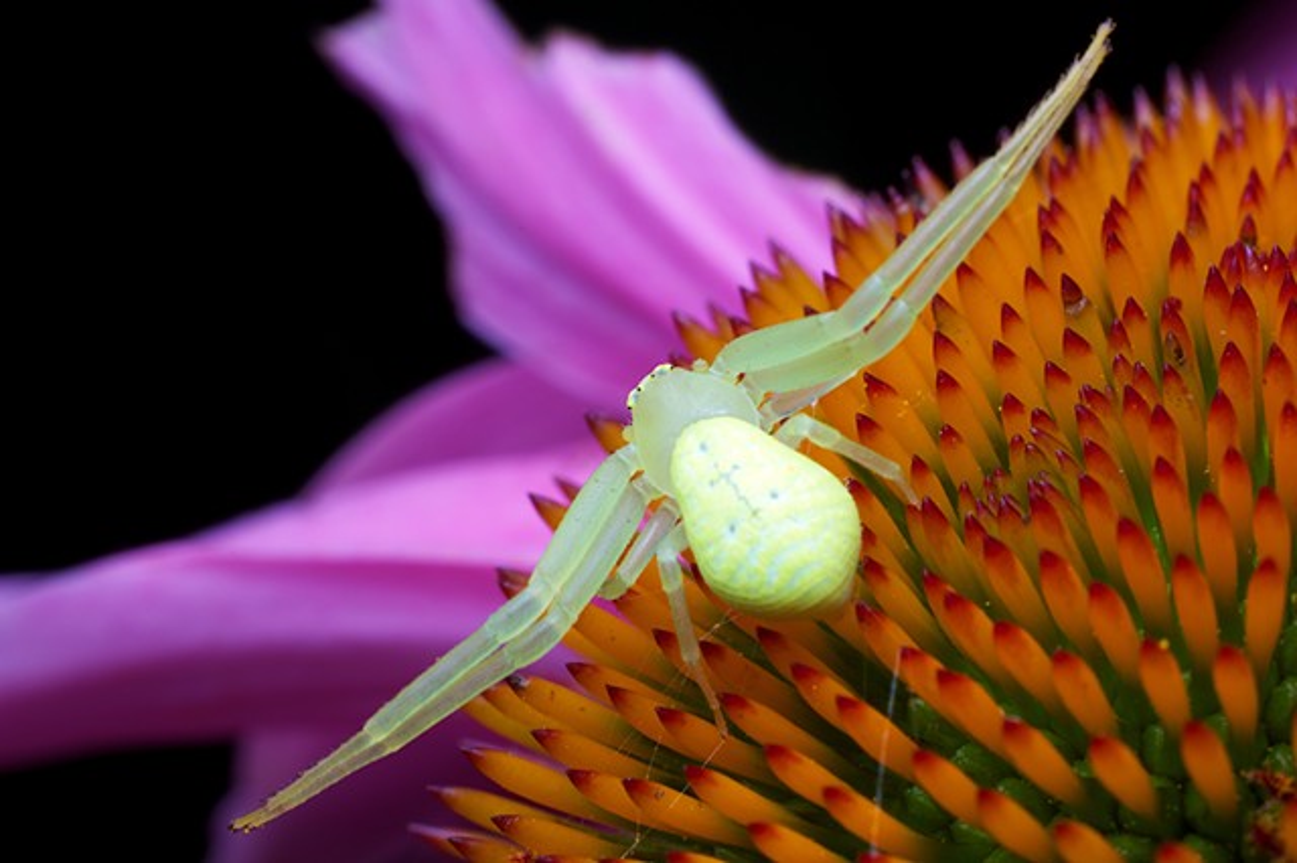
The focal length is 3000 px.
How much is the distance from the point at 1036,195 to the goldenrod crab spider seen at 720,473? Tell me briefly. Around 0.016 m.
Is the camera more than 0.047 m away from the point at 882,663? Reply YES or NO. YES
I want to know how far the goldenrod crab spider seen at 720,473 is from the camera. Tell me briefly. Around 0.059 m.
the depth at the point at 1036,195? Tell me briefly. 0.072 m, roughly.
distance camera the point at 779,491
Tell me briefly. Somewhere near 0.058 m.
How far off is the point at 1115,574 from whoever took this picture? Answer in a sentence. I'd estimate 0.060 m.
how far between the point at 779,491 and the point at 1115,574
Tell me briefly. Estimated: 0.008 m.
